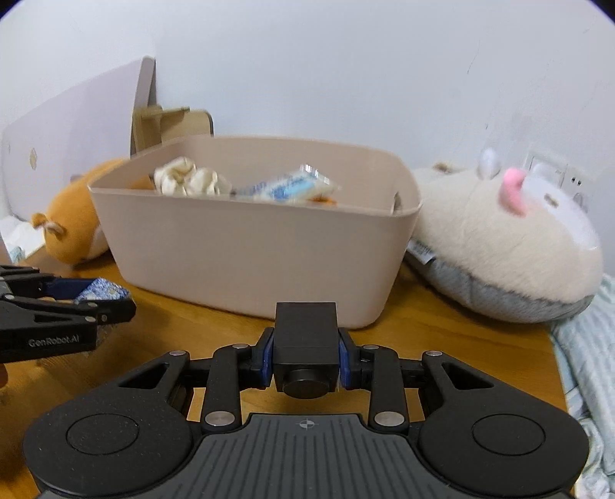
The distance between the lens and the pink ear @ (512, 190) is 18 centimeters.
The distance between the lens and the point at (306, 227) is 18 centimeters.
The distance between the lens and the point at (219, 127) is 53 centimeters.
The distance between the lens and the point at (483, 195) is 22 centimeters.
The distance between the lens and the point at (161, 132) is 54 centimeters.
